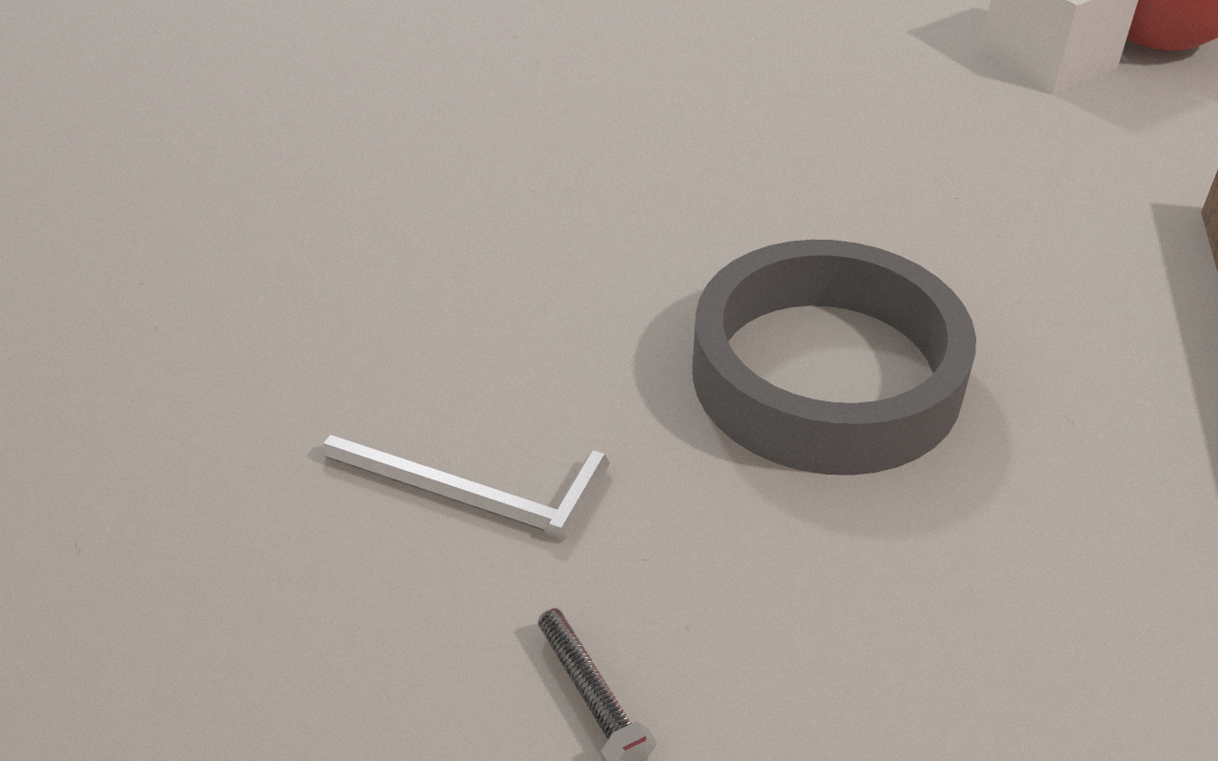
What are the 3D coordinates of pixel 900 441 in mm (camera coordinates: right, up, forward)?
(94, -20, 419)

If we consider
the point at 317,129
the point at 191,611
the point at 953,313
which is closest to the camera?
the point at 191,611

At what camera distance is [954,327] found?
0.442m

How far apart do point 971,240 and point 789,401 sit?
0.147m

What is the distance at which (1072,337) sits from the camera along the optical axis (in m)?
0.474

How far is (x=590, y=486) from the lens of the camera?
41.4 cm

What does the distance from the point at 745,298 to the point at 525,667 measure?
16.5 centimetres

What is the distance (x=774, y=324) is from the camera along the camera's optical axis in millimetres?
479

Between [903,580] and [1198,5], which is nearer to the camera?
[903,580]

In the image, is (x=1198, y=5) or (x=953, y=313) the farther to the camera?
(x=1198, y=5)

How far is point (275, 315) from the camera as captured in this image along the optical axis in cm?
48.2

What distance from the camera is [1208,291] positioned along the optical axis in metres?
0.493

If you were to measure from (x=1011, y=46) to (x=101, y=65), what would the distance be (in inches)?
16.76

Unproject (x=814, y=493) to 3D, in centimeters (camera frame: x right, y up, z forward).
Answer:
(6.6, -3.6, 41.9)

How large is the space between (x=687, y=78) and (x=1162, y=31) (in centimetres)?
21.8

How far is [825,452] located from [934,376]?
45 mm

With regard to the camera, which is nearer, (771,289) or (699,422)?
(699,422)

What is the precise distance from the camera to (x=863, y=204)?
53.3 centimetres

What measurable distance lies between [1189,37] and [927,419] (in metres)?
0.297

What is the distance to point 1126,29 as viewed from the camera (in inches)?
23.52

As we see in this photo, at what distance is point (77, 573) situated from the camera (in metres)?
0.395

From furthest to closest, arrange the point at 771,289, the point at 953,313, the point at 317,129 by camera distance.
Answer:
1. the point at 317,129
2. the point at 771,289
3. the point at 953,313

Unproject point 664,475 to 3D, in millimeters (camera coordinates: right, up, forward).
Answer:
(18, -31, 425)
